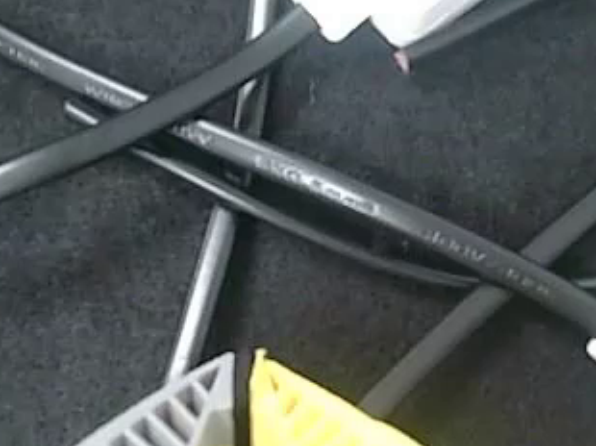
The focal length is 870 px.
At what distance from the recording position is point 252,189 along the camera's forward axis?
0.456 feet

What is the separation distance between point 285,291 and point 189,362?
0.061 ft

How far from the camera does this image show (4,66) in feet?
0.474

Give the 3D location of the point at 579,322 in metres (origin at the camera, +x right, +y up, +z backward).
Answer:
(0.041, -0.014, -0.127)

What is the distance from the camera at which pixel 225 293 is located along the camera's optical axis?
5.43 inches

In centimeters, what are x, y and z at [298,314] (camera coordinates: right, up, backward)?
(0.0, -1.4, -13.7)

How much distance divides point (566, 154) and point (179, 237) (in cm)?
6.2

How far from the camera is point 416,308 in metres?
0.136

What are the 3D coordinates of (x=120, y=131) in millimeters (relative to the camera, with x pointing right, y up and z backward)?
(-27, 14, -135)

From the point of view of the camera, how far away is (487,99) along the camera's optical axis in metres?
0.138

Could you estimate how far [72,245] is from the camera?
140 millimetres

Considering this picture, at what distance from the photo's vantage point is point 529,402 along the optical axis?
133 millimetres

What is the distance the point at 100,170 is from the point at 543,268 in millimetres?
71

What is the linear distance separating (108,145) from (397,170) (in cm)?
4.5

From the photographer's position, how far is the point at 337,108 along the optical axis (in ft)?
0.458

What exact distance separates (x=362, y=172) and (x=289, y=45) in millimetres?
23

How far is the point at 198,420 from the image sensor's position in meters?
0.111

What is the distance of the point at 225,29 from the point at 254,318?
47 mm
